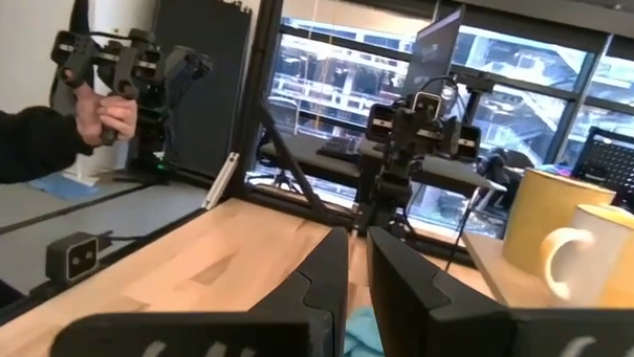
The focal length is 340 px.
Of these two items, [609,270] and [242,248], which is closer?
[609,270]

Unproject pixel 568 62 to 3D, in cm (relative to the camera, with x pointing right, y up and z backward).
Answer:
(263.2, 121.8, -346.2)

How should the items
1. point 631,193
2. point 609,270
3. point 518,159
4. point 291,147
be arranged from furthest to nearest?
point 518,159, point 631,193, point 291,147, point 609,270

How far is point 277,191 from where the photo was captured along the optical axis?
3.155ft

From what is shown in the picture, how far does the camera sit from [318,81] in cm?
396.4

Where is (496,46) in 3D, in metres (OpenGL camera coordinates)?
(1.930, 1.422, -3.602)

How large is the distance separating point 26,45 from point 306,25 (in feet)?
8.476

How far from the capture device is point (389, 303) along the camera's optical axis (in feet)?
0.261

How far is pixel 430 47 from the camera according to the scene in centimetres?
130.9

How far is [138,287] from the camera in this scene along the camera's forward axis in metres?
0.442

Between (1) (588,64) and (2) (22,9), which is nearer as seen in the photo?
(2) (22,9)

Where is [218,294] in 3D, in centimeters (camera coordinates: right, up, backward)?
(-13.4, -15.9, -46.6)

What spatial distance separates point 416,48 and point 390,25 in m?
2.501

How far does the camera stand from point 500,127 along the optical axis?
3695mm

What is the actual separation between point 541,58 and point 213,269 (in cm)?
417.3

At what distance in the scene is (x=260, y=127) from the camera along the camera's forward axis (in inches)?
33.11

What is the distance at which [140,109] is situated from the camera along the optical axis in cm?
82.2

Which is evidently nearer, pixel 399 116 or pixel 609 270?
pixel 609 270

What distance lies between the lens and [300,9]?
3950 mm

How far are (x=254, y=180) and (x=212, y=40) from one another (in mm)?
2974

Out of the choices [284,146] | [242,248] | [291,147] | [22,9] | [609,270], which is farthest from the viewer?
[22,9]

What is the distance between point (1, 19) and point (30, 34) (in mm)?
295

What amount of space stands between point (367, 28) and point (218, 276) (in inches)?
151.05
